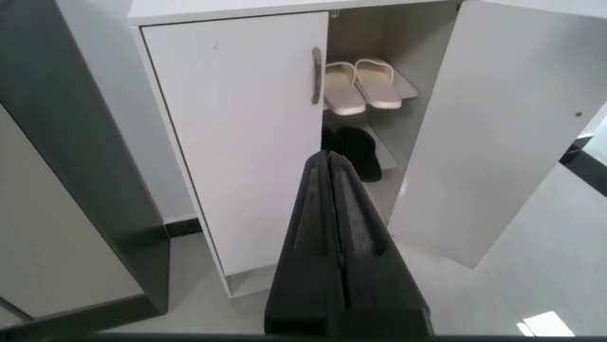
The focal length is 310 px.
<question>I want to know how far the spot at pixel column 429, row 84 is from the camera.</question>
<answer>601 mm</answer>
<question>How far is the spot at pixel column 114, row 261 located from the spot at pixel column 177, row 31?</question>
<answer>511 mm</answer>
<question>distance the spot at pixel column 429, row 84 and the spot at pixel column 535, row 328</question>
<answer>757 mm</answer>
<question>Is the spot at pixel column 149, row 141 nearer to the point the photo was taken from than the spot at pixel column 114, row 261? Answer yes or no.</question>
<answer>No</answer>
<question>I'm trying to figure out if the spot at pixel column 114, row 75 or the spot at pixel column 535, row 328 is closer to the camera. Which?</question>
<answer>The spot at pixel column 114, row 75</answer>
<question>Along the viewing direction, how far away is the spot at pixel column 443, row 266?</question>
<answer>970 mm</answer>
